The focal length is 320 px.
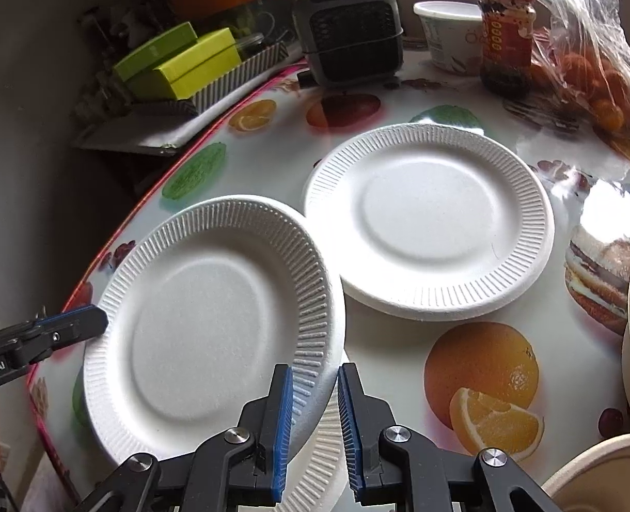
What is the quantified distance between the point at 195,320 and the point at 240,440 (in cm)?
10.8

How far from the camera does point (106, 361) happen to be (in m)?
0.16

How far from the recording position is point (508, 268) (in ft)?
0.53

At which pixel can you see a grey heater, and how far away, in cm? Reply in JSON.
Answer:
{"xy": [347, 33], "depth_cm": 29.2}

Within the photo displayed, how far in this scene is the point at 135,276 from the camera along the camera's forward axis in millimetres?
191

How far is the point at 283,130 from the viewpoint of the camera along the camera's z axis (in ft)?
1.09

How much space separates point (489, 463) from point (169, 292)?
18.8cm

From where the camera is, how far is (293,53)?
1.781ft

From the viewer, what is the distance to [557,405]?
118 millimetres

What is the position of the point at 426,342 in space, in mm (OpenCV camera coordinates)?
(62, 46, 163)

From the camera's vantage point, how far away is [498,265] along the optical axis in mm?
168

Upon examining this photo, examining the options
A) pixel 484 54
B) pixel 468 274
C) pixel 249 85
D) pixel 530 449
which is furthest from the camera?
pixel 249 85

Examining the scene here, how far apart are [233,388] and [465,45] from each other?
0.43 metres

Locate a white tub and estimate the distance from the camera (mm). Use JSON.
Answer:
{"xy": [451, 35], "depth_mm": 295}

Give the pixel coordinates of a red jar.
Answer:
(505, 38)

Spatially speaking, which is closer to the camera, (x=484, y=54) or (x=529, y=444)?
(x=529, y=444)

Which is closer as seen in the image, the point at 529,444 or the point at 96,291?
the point at 529,444

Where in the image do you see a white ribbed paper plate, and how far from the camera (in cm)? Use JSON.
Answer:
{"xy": [207, 328], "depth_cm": 16.2}

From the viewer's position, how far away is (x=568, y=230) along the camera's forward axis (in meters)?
0.17

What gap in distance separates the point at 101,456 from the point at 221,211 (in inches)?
8.14

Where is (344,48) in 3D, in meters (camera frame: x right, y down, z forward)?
(0.033, -0.239, 0.308)
